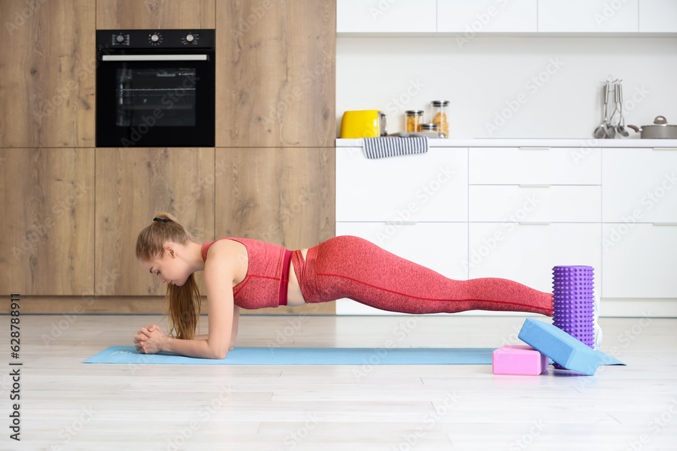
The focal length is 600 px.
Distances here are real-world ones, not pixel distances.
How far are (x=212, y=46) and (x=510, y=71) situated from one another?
196 centimetres

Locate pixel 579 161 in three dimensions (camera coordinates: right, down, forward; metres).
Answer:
(1.37, -0.37, 3.40)

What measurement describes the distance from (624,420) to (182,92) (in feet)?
9.49

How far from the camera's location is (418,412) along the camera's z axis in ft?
4.47

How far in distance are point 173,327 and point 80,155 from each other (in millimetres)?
1738

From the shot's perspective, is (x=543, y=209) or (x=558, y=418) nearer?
(x=558, y=418)

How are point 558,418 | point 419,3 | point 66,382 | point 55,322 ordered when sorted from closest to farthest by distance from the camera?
1. point 558,418
2. point 66,382
3. point 55,322
4. point 419,3

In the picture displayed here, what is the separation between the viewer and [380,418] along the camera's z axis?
4.31 feet

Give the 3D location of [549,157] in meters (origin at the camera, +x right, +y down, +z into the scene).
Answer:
(1.20, -0.39, 3.40)

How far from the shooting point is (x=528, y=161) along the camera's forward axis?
11.2 feet

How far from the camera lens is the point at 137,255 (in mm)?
1976

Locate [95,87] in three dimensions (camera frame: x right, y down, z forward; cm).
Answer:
(-140, -79, 344)

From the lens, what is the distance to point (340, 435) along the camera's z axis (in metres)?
1.20

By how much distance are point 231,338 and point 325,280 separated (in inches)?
16.6

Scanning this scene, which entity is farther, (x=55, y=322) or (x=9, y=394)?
(x=55, y=322)

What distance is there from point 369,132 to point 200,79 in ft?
3.38

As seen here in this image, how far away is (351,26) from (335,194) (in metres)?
1.05

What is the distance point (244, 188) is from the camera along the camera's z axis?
3422 millimetres

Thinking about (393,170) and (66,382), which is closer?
(66,382)

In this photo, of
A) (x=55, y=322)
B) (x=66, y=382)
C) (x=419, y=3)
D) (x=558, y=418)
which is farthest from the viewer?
(x=419, y=3)

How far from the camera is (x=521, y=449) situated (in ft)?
3.66

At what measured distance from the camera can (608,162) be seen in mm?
3393

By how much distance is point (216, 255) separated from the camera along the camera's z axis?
189cm
